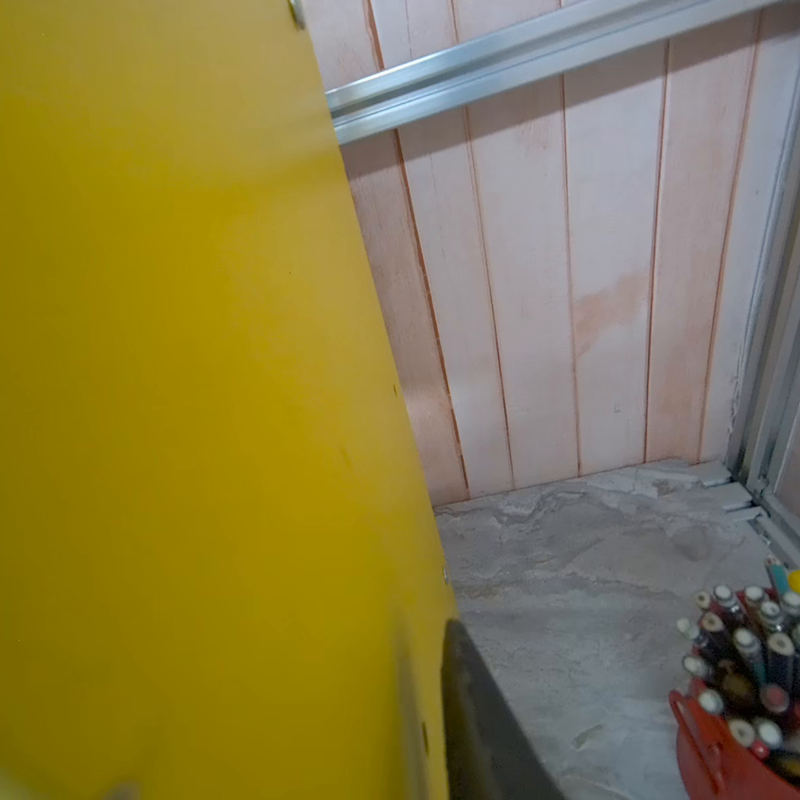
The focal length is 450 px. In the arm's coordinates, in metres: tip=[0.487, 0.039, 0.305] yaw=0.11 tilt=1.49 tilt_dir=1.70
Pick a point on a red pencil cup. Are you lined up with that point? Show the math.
Red pencil cup: pixel (723, 773)
Spot straight below the gripper: (387, 649)
Error right in the picture ≈ 0.114 m
Error up in the picture ≈ 0.045 m, after correcting for the viewing angle (in raw pixels, the point is below the landing spot)
Picture right, in the arm's axes = (cos(yaw), sin(yaw)) = (cos(0.11), sin(0.11)) = (0.994, 0.110)
Picture up, in the arm's axes = (-sin(yaw), cos(yaw)) = (-0.110, 0.994)
Move = error right × picture right + error up × picture up = 0.114 × (0.994, 0.110) + 0.045 × (-0.110, 0.994) = (0.108, 0.057) m
New position = tip + move = (0.487, 0.039) + (0.108, 0.057) = (0.595, 0.096) m
Length of the move = √(0.108² + 0.057²) = 0.122 m
Lined up (within 0.02 m)? 0.122 ≥ 0.02, so no
